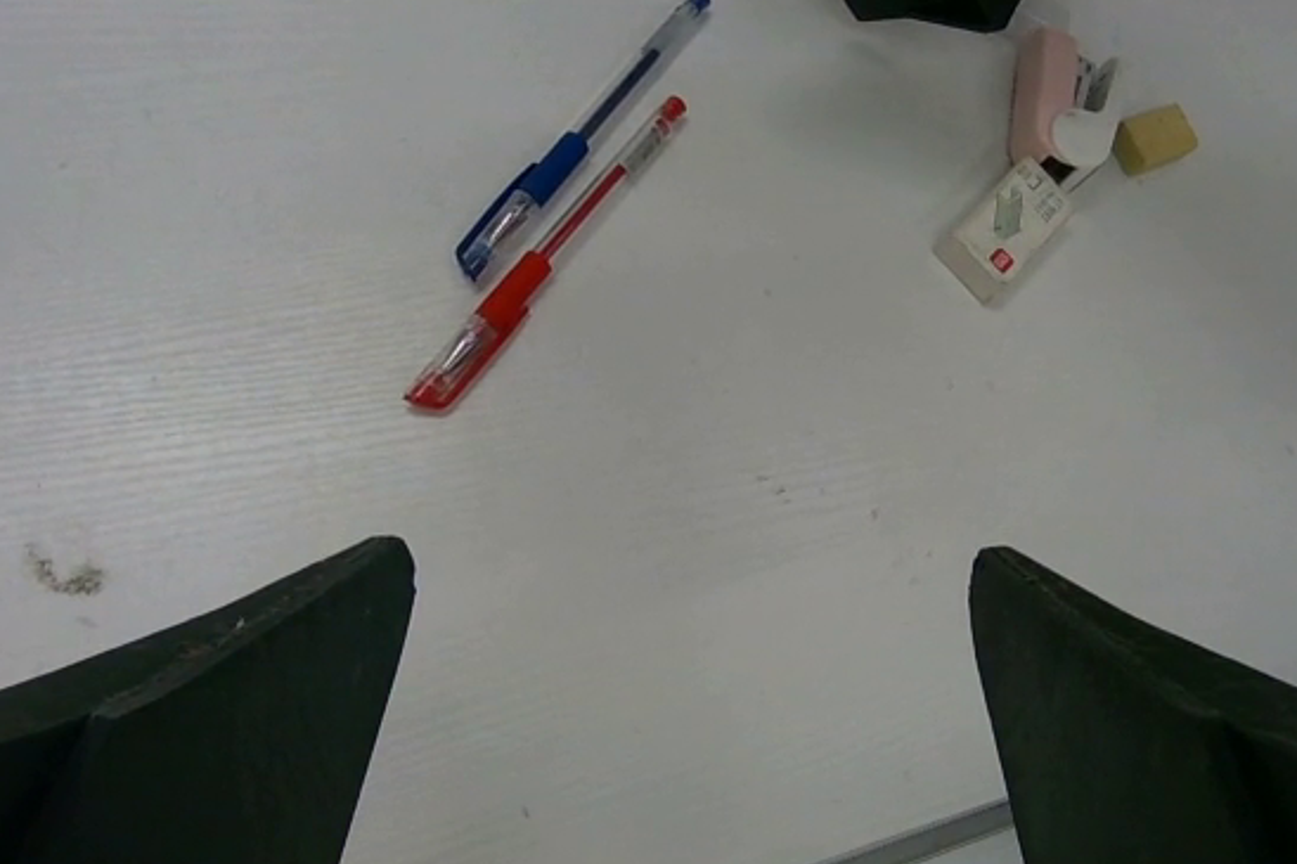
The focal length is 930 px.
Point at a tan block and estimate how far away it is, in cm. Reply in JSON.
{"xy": [1156, 136], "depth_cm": 38.6}
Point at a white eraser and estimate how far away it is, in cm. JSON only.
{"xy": [1007, 233], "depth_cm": 35.1}
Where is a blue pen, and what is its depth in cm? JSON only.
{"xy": [564, 155], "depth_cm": 31.9}
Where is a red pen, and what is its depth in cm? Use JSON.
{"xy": [540, 263], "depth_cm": 30.8}
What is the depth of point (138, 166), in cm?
29.0
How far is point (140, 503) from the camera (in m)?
0.270
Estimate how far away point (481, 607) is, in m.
0.288
